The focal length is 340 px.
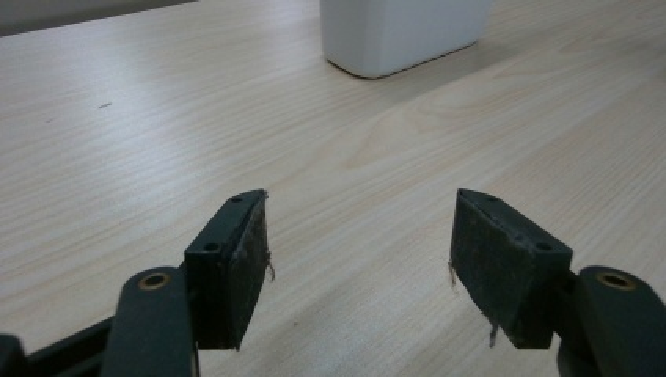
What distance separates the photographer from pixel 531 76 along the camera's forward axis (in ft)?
0.893

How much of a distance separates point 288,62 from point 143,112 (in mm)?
119

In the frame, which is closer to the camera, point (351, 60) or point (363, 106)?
point (363, 106)

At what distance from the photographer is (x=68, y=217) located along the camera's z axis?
0.512 ft

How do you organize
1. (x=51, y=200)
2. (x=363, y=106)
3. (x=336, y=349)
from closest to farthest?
(x=336, y=349) < (x=51, y=200) < (x=363, y=106)

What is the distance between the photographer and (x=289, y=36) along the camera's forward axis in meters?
0.324

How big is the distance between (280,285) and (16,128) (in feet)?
0.665

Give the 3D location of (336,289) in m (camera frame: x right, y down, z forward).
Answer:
(0.001, 0.039, 0.133)

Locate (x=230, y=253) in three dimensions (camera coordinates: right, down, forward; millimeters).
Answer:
(-21, 14, 71)

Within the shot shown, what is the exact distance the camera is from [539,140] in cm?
20.8

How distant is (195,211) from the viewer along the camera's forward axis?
0.527ft

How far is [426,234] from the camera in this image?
15.3cm

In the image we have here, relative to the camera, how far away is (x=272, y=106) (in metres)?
0.231

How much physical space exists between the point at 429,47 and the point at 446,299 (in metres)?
0.209

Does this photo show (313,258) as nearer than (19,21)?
Yes

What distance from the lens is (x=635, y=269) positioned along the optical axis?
14.2 centimetres

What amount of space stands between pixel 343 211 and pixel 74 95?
216mm

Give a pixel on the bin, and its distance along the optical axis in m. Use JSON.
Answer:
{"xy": [406, 30], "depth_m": 0.239}
